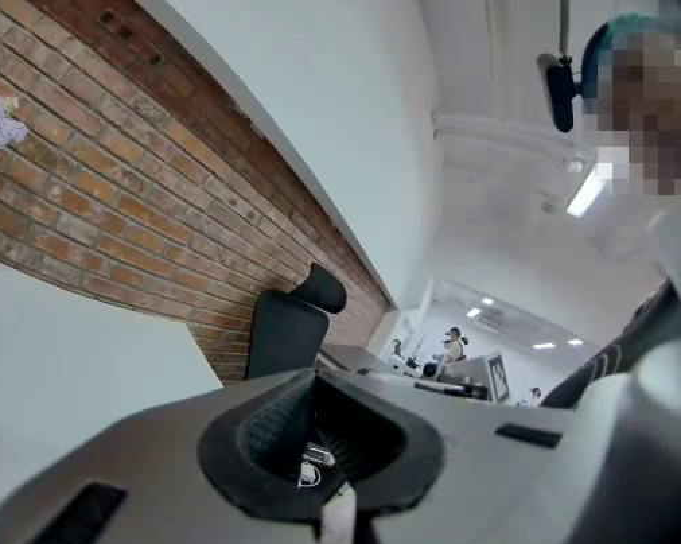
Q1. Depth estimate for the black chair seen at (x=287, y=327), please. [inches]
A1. 34.2

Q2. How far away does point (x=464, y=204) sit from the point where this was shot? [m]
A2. 2.797

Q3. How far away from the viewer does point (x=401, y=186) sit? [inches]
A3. 54.0

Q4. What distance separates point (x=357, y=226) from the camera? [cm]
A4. 105.6

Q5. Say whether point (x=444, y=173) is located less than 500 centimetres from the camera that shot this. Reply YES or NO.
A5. YES

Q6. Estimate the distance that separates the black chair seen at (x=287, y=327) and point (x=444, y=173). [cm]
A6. 273.8

